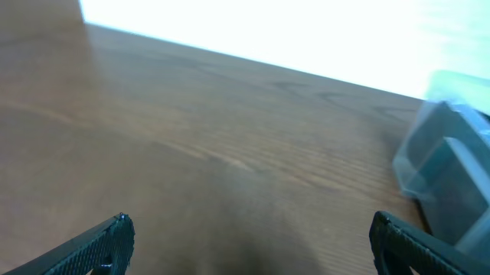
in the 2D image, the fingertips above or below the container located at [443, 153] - below
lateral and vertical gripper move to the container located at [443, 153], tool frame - 201 millimeters to the right, then 52 millimeters down
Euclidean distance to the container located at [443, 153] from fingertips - 255 millimeters
